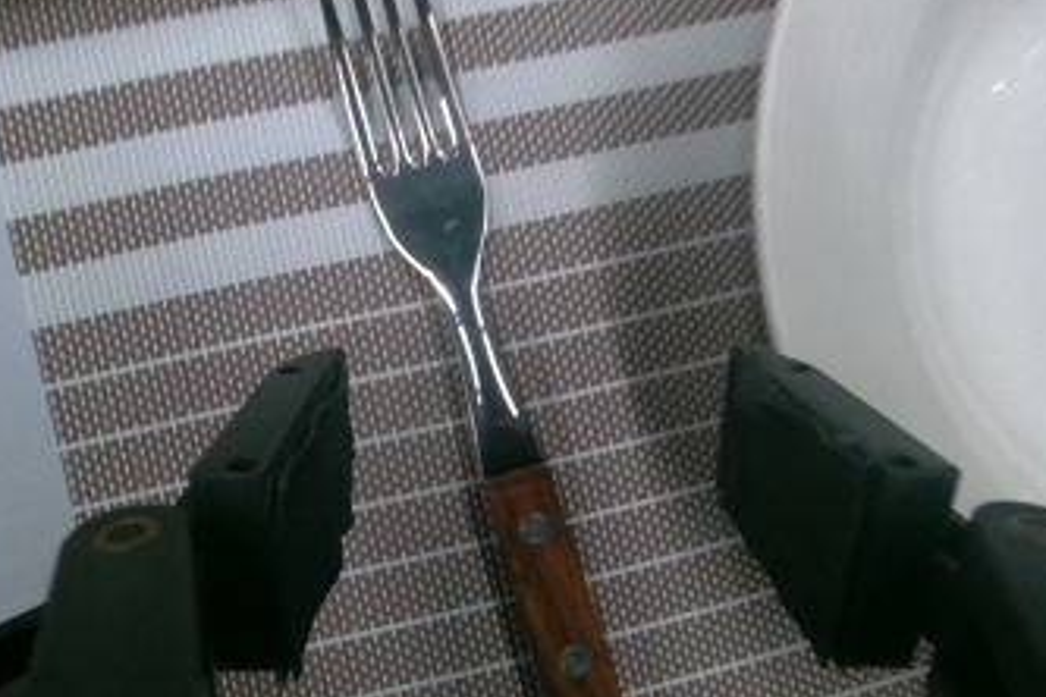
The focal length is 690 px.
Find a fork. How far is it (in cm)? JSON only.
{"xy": [416, 149], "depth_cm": 14.1}
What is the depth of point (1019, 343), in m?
0.142
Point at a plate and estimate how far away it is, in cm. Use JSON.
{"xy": [950, 149], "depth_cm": 14.0}
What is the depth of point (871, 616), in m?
0.071
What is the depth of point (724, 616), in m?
0.147
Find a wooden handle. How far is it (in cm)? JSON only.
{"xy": [563, 626], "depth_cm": 13.6}
